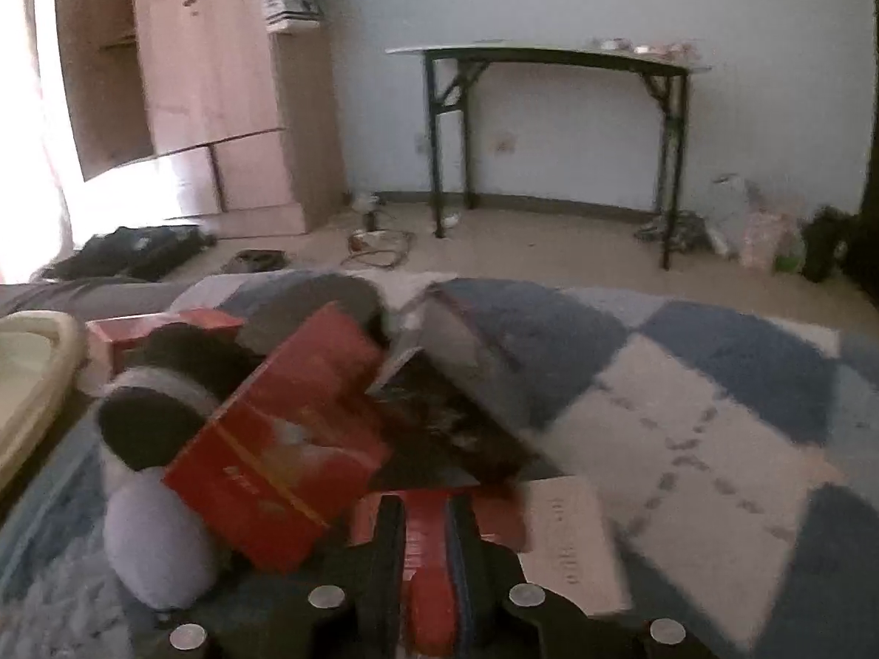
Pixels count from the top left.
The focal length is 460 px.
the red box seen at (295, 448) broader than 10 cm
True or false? false
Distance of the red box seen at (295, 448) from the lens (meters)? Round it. 0.14 m
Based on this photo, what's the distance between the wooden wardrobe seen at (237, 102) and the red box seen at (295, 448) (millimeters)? 1640 mm
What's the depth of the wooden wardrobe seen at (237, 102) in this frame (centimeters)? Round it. 130 cm
